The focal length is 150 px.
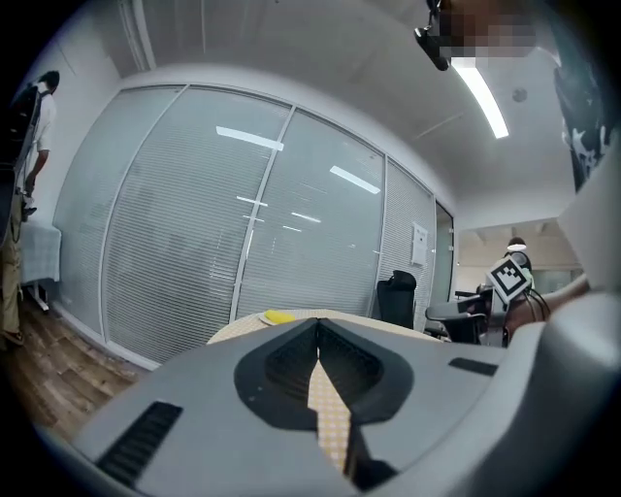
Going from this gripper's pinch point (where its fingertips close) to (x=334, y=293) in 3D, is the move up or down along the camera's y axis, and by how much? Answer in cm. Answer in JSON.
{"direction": "down", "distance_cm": 29.2}

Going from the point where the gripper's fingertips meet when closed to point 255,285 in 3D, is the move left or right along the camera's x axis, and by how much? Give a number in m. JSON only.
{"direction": "left", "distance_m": 0.371}

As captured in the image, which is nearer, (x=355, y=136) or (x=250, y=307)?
(x=250, y=307)

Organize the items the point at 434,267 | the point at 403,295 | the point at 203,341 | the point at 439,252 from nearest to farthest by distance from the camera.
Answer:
the point at 203,341
the point at 403,295
the point at 434,267
the point at 439,252

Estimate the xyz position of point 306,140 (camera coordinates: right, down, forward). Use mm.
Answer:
(-57, -904, 1062)

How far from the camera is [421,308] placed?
1536 millimetres

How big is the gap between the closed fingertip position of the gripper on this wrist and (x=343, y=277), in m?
1.045

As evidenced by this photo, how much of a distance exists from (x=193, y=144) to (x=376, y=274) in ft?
5.821

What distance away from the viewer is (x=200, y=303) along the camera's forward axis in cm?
73.9

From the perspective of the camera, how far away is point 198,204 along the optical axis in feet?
2.485

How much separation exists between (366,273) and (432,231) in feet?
4.427

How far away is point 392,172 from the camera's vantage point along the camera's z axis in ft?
4.688

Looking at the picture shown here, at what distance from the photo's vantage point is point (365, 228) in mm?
1219

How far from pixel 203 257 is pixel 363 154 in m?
1.619

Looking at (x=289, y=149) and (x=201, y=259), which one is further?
(x=289, y=149)

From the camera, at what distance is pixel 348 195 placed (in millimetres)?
1178

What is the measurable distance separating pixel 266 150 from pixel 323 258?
90.4 centimetres

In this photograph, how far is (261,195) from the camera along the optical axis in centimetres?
91.1

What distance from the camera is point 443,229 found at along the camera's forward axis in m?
2.049

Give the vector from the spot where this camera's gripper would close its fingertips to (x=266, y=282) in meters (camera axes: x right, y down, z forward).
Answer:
(-0.308, 0.170, 0.797)

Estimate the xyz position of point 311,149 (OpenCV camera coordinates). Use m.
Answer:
(-0.009, -0.812, 1.077)

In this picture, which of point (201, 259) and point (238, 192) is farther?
point (238, 192)

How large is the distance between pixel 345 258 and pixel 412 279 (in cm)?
68.3

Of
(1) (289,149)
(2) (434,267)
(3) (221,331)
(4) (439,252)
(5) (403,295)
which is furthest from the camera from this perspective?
(4) (439,252)

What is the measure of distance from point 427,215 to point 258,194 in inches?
80.36

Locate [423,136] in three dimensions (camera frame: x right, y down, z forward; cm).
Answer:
(159.4, -162.0, 150.5)

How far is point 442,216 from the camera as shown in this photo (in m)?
2.030
